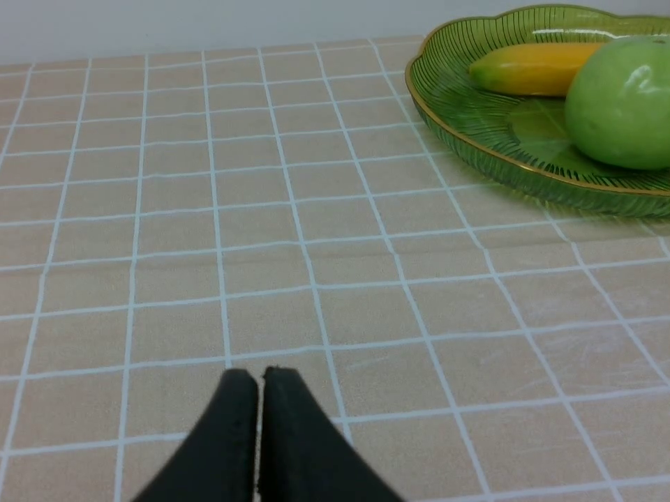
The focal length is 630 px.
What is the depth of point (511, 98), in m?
0.455
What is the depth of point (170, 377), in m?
0.280
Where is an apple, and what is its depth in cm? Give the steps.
Position in the image: (629, 89)
Endpoints: (627, 37), (627, 168)
Size in the image = 168 - 37 = 131 px
Real size ≈ 7.4 cm
Distance = focal length × real size / size in the image = 630 × 7.4 / 131 = 35.6 cm
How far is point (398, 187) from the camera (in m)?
0.383
